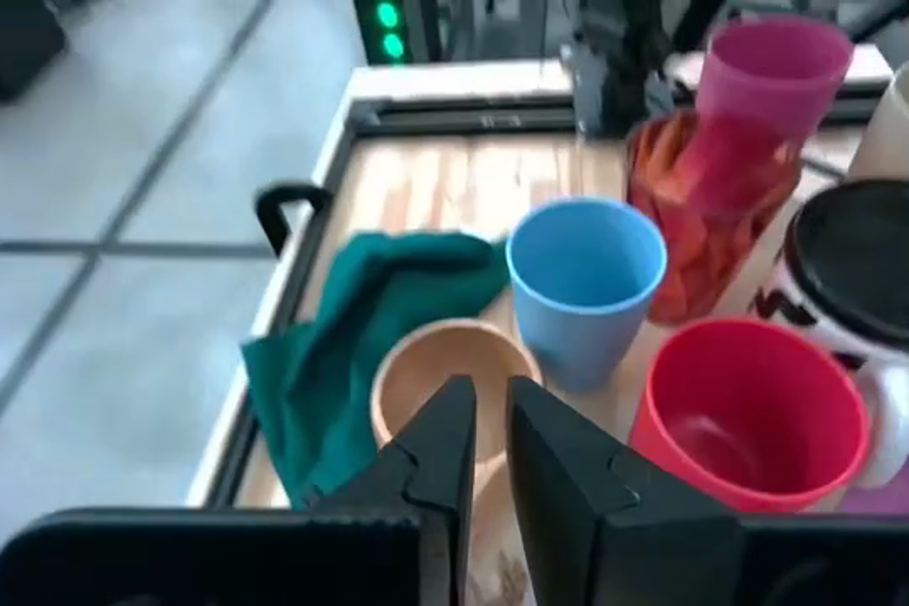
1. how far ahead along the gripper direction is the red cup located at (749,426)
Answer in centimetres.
15.2 cm
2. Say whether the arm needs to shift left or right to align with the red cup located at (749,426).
right
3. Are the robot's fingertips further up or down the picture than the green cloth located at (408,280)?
down
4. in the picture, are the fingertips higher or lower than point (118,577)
higher
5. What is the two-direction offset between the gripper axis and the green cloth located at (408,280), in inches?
left 2.0 in, down 3.9 in
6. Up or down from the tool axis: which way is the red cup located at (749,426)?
down
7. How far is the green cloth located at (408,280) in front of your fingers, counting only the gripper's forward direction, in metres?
0.409 m
